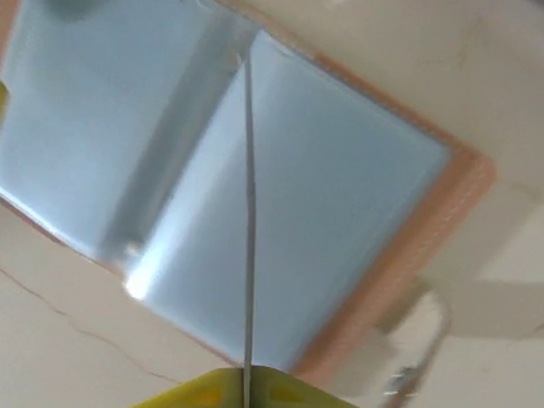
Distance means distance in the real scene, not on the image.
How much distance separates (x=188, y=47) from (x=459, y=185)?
0.086 metres

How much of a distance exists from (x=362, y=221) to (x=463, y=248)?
3.1 centimetres

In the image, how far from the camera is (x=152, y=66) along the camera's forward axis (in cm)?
15.6

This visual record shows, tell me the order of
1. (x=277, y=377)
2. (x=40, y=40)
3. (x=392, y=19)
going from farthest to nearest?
(x=40, y=40) > (x=392, y=19) > (x=277, y=377)

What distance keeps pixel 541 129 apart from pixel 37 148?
153mm

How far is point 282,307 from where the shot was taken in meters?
0.171

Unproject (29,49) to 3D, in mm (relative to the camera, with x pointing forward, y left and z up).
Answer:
(170, 79, 50)

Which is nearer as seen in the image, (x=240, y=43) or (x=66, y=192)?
(x=240, y=43)

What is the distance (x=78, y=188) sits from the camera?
0.574 ft

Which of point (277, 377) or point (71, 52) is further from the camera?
point (71, 52)

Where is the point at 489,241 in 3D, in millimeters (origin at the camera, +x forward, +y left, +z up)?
(158, -62, -11)

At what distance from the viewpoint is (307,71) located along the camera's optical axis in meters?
0.148

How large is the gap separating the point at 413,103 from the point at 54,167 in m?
0.116

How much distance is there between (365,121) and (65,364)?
154mm

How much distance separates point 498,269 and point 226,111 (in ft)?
0.298

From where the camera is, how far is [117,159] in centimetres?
16.7

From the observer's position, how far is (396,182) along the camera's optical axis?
15.3 centimetres

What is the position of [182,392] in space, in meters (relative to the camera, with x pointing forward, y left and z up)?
(0.080, 0.013, -0.028)

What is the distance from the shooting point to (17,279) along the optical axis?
0.675ft

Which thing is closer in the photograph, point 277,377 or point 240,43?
point 277,377

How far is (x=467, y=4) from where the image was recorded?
5.56 inches

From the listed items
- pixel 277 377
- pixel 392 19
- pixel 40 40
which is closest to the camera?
pixel 277 377

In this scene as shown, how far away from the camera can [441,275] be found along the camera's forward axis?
0.537 feet
